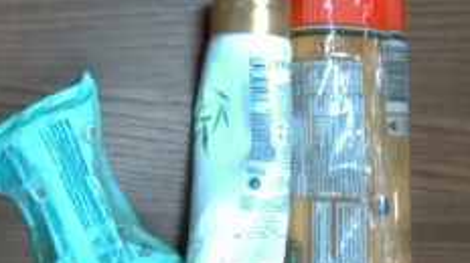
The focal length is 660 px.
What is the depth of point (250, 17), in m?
0.375
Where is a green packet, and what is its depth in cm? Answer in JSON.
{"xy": [39, 156], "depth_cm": 35.3}
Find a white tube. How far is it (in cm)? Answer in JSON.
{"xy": [246, 92], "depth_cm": 37.2}
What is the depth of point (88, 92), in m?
0.368
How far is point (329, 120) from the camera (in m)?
0.385
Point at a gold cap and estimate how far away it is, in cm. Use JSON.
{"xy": [250, 11], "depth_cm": 37.6}
